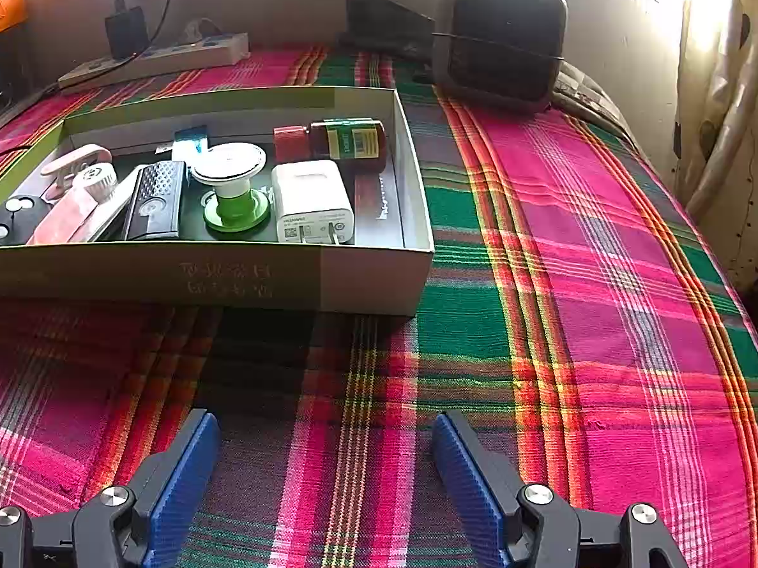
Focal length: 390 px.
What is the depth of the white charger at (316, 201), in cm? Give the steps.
True size ≈ 3.1 cm
Endpoints: (275, 206), (348, 199)
Size in the image = √((348 - 275)² + (206 - 199)²) = 73 px
Distance from the camera = focal length · true size / size in the image = 390 · 3.1 / 73 = 16.6 cm
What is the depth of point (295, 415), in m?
0.125
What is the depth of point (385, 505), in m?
0.107
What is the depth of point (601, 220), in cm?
19.5
